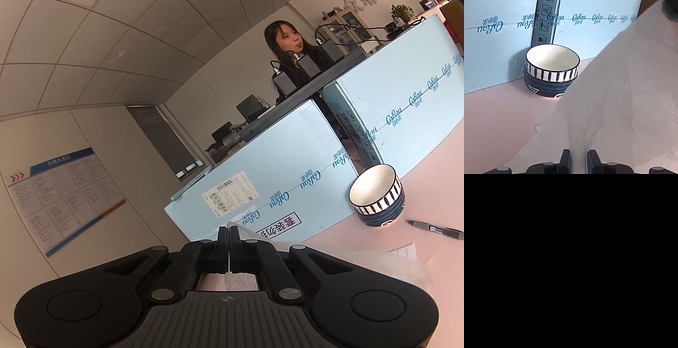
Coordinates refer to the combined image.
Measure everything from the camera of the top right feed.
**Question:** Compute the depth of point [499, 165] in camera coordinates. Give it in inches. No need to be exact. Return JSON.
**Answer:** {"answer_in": 11}

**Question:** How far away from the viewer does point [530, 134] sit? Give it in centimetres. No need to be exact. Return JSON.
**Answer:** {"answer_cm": 34}

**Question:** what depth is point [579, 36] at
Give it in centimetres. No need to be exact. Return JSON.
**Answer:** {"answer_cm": 58}

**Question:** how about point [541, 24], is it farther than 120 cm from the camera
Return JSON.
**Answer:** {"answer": false}

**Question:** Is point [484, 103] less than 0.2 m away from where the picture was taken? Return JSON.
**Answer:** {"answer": false}

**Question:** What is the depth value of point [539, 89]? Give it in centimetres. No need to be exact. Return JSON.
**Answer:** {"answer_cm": 41}

